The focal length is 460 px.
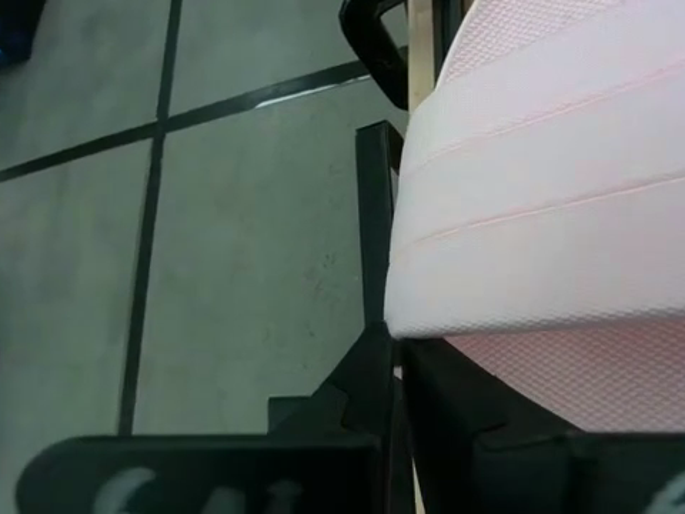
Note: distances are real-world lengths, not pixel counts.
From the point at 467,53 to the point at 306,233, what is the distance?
125.6 cm

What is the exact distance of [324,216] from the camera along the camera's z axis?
4.407ft

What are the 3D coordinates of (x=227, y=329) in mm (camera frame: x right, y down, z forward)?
(-356, 224, 1437)

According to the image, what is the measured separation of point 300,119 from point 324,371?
2.548 feet

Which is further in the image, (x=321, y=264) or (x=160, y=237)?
(x=160, y=237)

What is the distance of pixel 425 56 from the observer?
0.334 metres

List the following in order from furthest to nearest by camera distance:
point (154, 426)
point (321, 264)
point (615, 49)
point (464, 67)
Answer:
point (154, 426)
point (321, 264)
point (464, 67)
point (615, 49)

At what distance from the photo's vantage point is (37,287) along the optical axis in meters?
1.974

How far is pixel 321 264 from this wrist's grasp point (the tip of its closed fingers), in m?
1.207

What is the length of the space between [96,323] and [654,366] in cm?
192.6

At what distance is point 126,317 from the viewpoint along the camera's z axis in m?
1.673

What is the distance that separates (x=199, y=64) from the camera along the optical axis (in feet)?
5.741

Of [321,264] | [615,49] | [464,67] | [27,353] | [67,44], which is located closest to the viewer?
[615,49]

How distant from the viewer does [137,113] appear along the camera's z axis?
73.58 inches

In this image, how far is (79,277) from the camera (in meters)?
1.851

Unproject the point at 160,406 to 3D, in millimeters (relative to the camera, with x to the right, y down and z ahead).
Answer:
(-596, 489, 1513)

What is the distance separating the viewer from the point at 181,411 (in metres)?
1.465

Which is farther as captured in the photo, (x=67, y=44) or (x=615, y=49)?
(x=67, y=44)

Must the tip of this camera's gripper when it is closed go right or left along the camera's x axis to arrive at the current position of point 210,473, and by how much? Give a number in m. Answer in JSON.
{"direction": "left", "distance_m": 0.022}

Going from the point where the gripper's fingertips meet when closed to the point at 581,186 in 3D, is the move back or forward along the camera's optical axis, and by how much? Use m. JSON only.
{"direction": "back", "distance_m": 0.027}

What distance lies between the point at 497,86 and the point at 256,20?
1.774 metres

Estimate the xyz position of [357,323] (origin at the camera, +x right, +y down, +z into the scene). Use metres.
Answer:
(0.040, 0.176, 1.226)

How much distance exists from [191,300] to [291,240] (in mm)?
425

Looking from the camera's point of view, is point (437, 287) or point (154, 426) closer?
point (437, 287)

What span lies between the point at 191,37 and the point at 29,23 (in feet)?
4.342

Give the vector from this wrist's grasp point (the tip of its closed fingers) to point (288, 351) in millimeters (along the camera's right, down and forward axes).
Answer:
(-164, 249, 1204)

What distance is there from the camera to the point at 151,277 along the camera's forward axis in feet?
5.399
